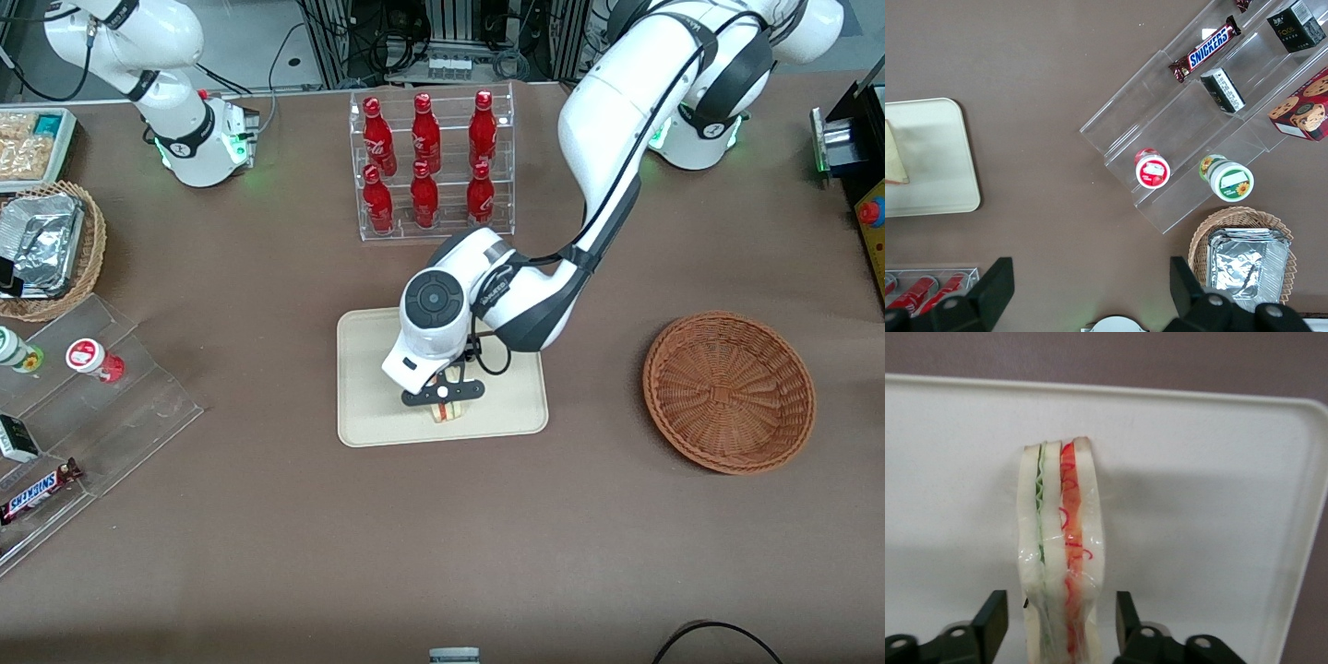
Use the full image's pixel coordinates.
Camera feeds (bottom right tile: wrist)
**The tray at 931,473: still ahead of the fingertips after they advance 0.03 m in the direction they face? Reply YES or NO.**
YES

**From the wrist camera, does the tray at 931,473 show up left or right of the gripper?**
left

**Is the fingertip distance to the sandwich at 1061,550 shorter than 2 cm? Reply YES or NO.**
NO

